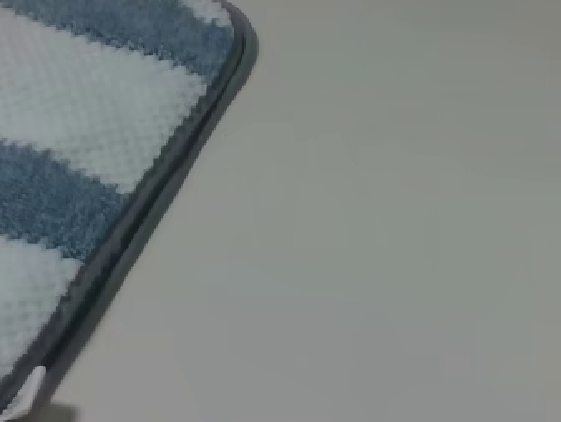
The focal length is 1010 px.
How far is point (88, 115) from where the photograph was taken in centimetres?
49.7

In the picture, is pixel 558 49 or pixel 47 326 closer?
pixel 47 326

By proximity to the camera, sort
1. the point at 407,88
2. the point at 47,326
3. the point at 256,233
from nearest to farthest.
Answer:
1. the point at 47,326
2. the point at 256,233
3. the point at 407,88

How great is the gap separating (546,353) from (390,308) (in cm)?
7.2

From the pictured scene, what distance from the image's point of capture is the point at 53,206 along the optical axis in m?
0.45

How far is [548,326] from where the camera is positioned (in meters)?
0.45

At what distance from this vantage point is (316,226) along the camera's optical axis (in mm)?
481

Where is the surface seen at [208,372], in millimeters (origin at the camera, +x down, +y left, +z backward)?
(67, 30, -422)

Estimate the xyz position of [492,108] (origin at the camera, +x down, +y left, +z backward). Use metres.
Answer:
(-0.056, -0.116, -0.548)

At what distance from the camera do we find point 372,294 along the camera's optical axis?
1.497 feet

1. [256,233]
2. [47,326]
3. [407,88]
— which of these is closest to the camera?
[47,326]

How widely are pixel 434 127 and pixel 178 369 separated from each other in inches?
7.91

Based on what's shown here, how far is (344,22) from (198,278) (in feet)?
0.67

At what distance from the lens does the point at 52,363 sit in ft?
1.37

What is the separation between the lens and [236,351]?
0.43 m

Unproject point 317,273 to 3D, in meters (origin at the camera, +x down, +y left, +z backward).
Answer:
(0.029, -0.017, -0.462)

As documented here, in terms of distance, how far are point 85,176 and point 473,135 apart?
0.668ft

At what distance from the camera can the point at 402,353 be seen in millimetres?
436

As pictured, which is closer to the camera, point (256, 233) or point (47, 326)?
point (47, 326)

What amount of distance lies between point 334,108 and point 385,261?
10.6 cm

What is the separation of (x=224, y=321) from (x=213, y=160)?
0.322 feet

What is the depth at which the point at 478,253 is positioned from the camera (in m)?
0.48

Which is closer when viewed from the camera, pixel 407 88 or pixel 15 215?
pixel 15 215
